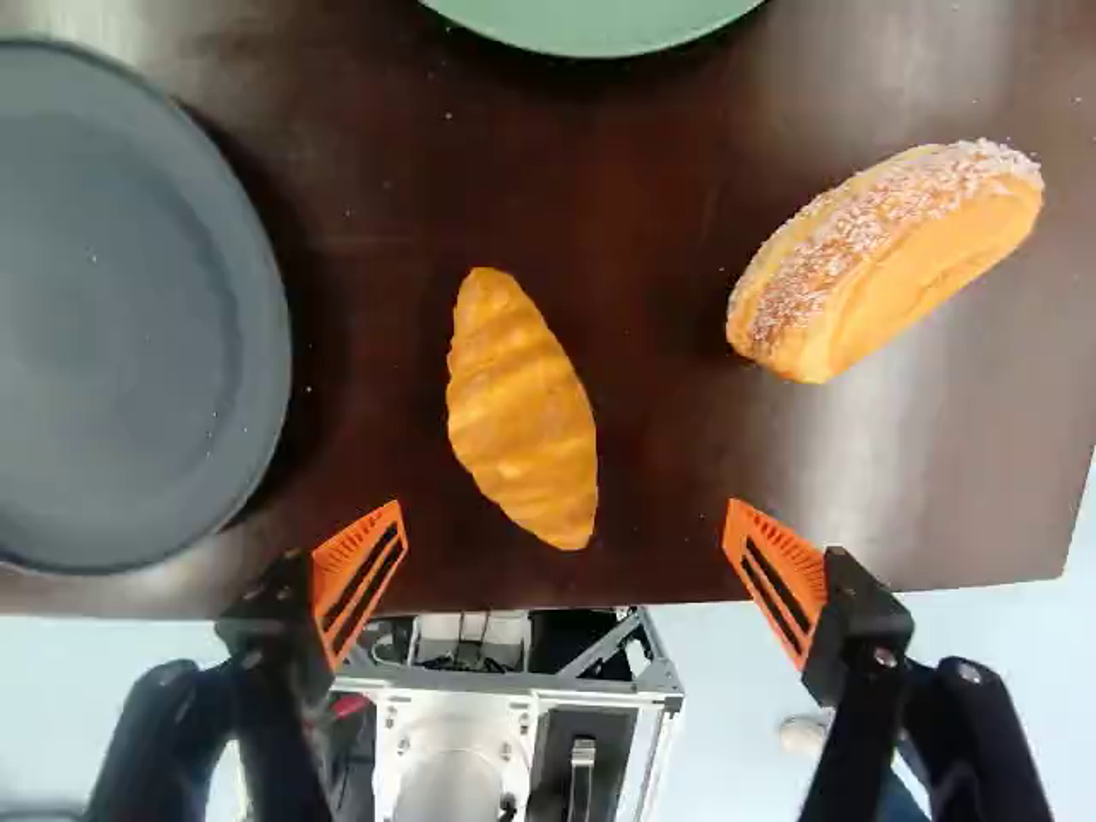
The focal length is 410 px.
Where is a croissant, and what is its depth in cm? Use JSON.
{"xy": [523, 413], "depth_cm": 17.4}
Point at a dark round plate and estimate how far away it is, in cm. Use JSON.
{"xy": [129, 309], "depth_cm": 19.3}
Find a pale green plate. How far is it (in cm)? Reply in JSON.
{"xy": [591, 23], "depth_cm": 17.5}
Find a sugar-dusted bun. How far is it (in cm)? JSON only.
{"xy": [889, 257], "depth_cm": 15.6}
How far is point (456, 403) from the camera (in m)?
0.185
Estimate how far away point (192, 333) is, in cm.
19.7
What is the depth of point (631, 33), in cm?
17.4
